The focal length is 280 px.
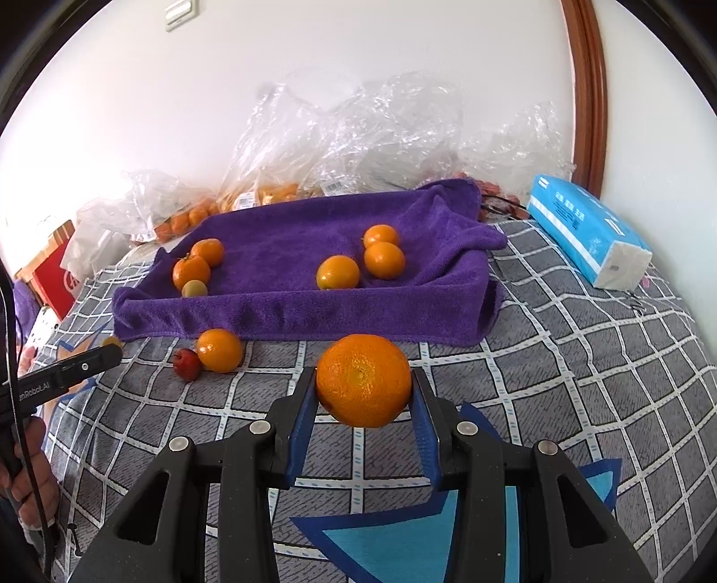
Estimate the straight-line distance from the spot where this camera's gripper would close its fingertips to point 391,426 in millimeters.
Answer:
33

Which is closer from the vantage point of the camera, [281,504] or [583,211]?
[281,504]

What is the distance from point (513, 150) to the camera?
0.337 metres

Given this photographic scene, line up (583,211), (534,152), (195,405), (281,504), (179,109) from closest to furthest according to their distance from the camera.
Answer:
(281,504) → (195,405) → (583,211) → (534,152) → (179,109)

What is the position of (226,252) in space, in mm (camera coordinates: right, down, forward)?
(-175, -68, 316)

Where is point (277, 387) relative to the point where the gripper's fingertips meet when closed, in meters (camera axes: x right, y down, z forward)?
(-0.056, 0.015, 0.035)

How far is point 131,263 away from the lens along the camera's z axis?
1.188ft

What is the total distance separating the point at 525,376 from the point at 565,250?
0.583 feet

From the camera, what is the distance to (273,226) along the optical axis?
1.128 feet

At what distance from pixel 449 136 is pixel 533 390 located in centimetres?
29.6

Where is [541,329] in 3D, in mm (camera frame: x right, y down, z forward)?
(122, 16, 162)

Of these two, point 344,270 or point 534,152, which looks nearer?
point 344,270

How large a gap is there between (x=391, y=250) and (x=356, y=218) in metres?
0.132

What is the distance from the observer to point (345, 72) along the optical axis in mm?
348

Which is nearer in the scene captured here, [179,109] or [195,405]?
[195,405]

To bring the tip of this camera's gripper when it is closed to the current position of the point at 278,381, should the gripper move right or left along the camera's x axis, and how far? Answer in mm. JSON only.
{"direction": "left", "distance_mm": 56}

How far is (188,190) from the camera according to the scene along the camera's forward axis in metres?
0.393

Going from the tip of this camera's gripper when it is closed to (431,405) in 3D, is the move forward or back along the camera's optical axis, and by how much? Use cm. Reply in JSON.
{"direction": "back", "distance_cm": 4.4}

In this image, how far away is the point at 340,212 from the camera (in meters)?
0.335

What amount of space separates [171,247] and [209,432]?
1.231ft

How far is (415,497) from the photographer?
0.344 feet

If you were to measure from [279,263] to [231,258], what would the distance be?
7.5cm

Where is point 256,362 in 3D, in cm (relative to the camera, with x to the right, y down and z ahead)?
(-7.7, 4.1, 18.6)

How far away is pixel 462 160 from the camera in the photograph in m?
0.368

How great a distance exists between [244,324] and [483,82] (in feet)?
1.732

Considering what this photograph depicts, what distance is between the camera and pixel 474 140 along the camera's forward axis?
38.6 centimetres

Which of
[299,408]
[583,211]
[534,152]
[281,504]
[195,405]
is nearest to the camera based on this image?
[299,408]
